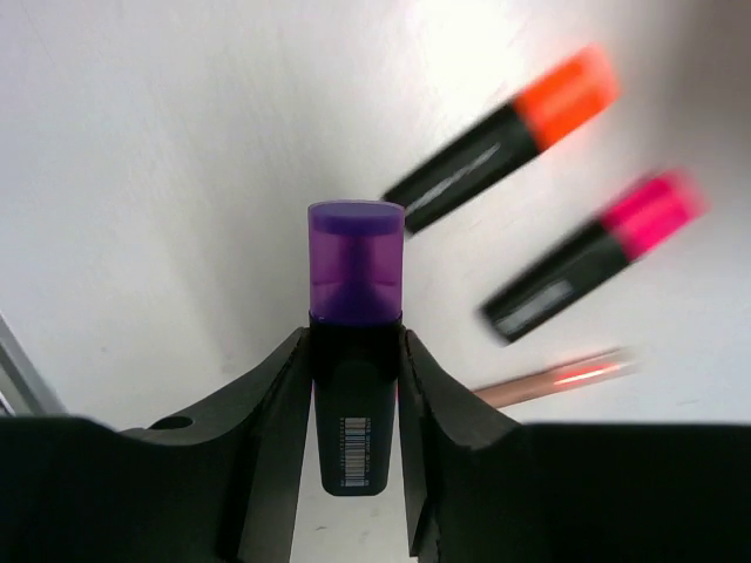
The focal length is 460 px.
Prompt: Is the measured width of the pink-capped highlighter located at <661, 204> above 61 millimetres?
Response: no

Prompt: Tell me whether the pink-capped highlighter located at <661, 204> needs to go down or up in the image to reach the orange-capped highlighter located at <580, 87>.
Response: up

Prompt: The camera is staying still. Which way should the pink-capped highlighter located at <661, 204> move so it's centred from side to side in the photo?
Response: left

